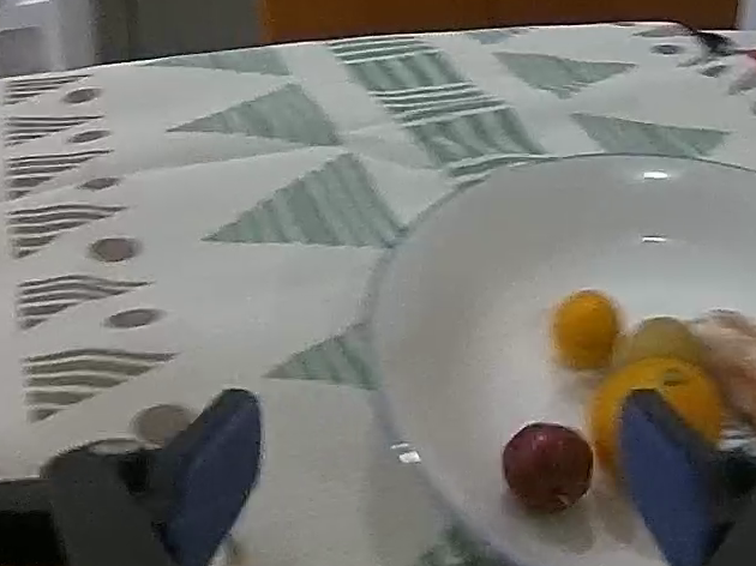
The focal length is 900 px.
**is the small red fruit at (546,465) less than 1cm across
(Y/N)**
N

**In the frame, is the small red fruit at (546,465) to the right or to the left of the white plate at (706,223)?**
left

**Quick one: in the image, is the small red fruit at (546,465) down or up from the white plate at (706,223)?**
down

